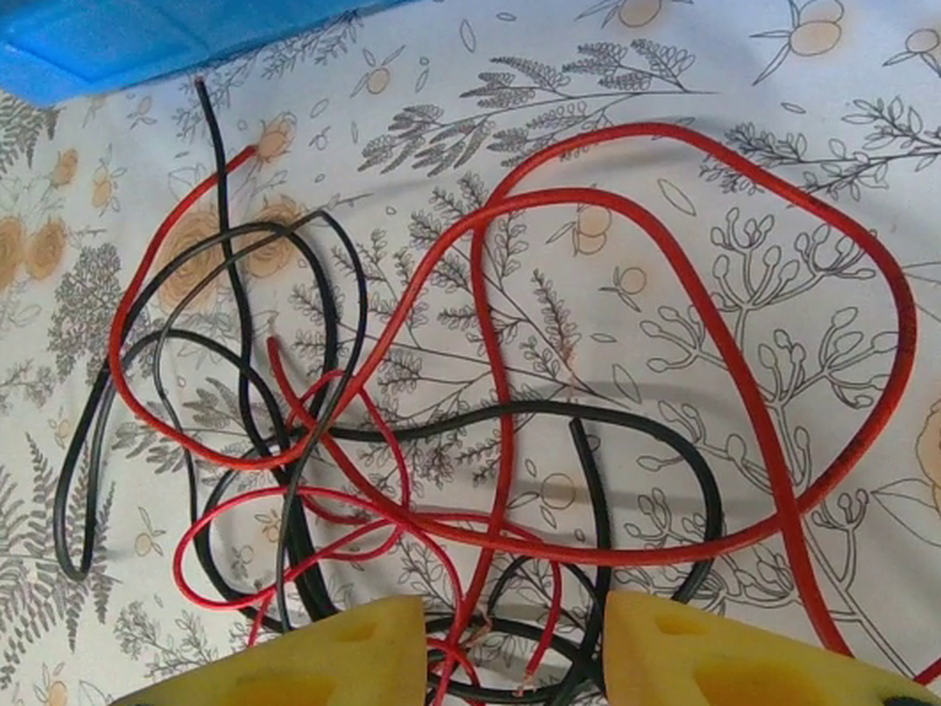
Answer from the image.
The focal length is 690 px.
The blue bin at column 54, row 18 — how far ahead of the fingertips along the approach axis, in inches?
7.5
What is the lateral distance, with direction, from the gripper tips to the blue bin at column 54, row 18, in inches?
left 6.0
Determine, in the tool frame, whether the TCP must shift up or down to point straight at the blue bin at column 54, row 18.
up
